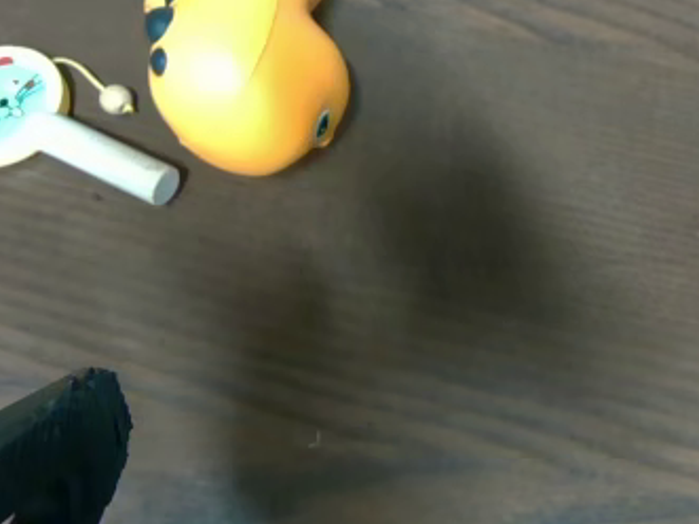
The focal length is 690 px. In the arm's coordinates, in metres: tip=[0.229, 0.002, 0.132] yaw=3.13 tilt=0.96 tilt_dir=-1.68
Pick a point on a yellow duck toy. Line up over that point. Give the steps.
Yellow duck toy: pixel (250, 81)
Spot straight below the gripper: (368, 480)
Offset right in the image ≈ -0.047 m
Offset up in the image ≈ 0.108 m
Image right, in the arm's axes = (cos(yaw), sin(yaw)) = (cos(3.13), sin(3.13)) = (-1.000, 0.012)
Image up, in the arm's axes = (-sin(yaw), cos(yaw)) = (-0.012, -1.000)
Move = offset right * image right + offset up * image up = -0.047 * (-1.000, 0.012) + 0.108 * (-0.012, -1.000) = (0.046, -0.109) m
New position = tip + move = (0.229, 0.002) + (0.046, -0.109) = (0.275, -0.107) m
Distance to move = sqrt(0.046^2 + (-0.109)^2) = 0.118 m
Lined up to begin with (within 0.02 m)? 0.118 >= 0.02, so no
